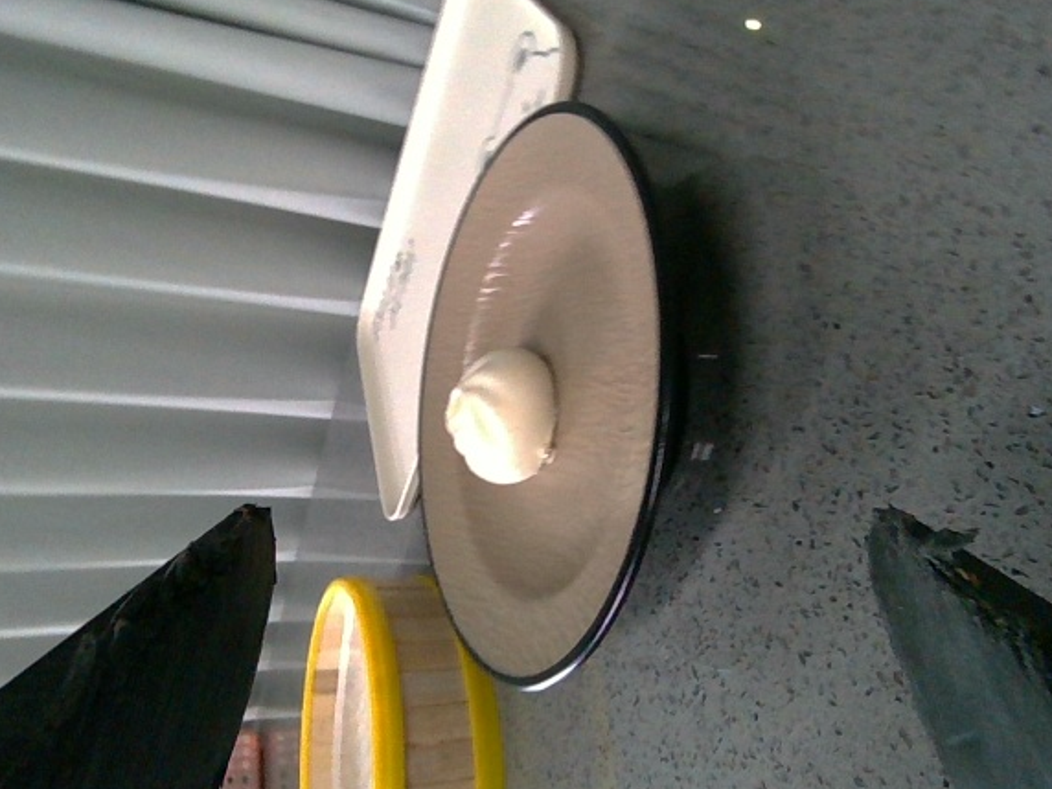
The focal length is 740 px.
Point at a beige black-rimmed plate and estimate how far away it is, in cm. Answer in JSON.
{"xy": [548, 274], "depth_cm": 32.5}
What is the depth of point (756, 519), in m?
0.23
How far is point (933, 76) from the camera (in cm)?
18.5
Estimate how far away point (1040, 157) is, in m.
0.16
